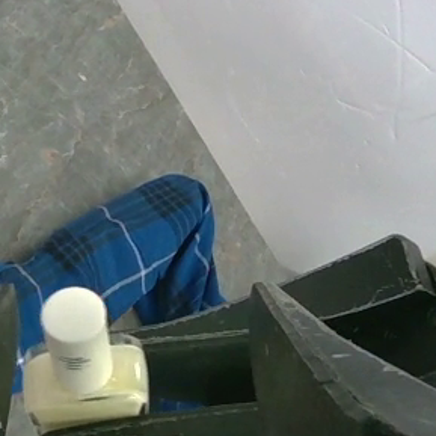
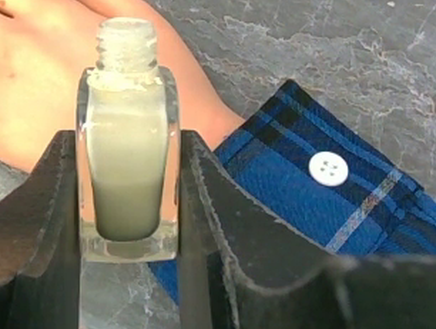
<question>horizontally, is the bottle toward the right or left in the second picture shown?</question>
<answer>left</answer>
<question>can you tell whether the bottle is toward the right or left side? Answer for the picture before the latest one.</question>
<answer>left</answer>
